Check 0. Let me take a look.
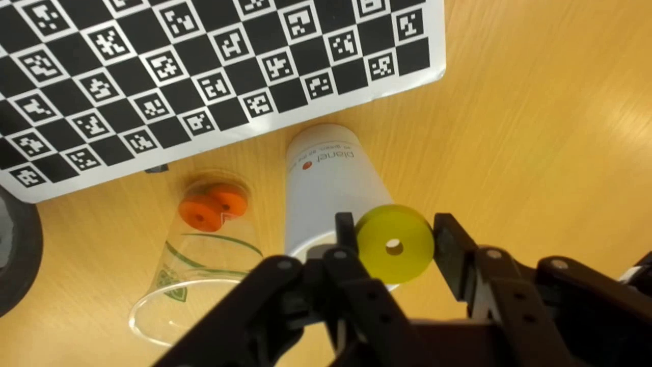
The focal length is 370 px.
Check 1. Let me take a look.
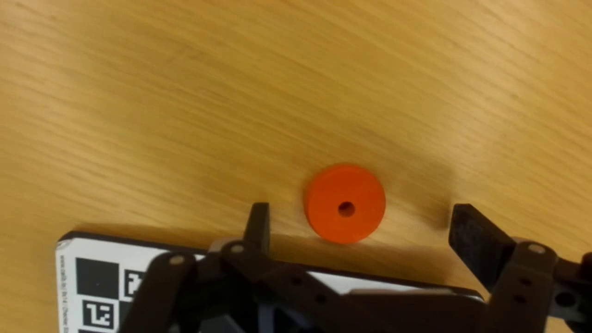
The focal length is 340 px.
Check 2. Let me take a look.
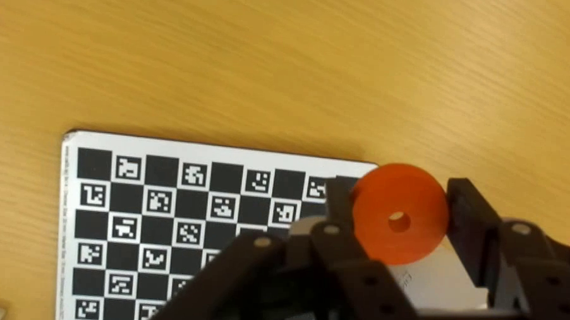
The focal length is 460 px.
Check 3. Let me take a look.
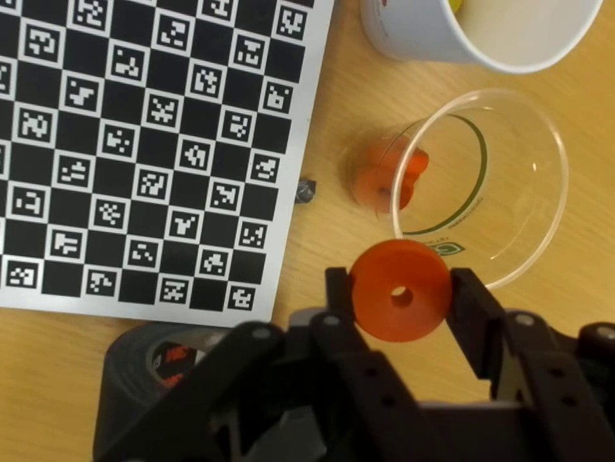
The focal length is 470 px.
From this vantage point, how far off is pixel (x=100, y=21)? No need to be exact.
about 23 cm
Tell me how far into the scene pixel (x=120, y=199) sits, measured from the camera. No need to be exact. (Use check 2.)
about 30 cm
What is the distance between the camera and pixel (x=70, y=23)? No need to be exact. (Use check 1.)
about 13 cm
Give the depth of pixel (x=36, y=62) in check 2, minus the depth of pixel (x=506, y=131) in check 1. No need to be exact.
13 cm
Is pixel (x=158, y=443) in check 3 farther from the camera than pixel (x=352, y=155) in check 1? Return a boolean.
false
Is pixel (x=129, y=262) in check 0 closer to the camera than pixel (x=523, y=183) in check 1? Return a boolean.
false
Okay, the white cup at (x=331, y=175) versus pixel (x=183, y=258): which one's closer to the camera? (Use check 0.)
the white cup at (x=331, y=175)
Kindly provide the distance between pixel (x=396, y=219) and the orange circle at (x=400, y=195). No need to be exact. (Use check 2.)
about 1 cm
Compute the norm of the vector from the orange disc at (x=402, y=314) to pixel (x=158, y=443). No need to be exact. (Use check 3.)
about 9 cm
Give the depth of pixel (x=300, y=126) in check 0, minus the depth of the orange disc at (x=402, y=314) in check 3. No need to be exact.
12 cm
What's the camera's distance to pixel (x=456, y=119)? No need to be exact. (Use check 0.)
about 29 cm
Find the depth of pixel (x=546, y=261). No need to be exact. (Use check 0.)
about 12 cm
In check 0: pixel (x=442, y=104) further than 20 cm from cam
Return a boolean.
true
